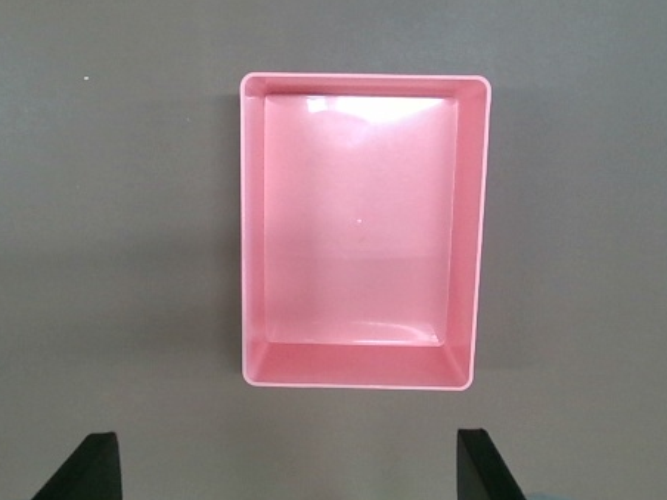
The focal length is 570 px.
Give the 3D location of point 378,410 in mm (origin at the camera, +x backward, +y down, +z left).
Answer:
(-717, 200, -56)

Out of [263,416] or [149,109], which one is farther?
[263,416]

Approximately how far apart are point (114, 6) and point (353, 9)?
0.267 m

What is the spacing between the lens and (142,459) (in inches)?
29.07

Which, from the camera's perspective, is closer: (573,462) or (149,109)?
(149,109)

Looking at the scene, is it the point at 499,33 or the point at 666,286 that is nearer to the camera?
the point at 499,33

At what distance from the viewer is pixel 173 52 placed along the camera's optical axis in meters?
0.632

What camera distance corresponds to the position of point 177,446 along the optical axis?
73.3 centimetres

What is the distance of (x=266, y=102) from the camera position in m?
0.641

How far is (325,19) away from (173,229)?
0.297 meters

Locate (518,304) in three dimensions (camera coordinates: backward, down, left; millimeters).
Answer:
(-686, 65, -221)

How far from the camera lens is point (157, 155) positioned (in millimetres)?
657

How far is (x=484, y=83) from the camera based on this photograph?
541 mm

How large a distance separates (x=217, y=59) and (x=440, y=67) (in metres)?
0.249

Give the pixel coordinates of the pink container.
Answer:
(471, 232)

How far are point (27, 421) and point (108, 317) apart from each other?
183 millimetres

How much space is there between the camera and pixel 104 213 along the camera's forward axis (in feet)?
2.204

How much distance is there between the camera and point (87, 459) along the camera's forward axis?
0.134 metres
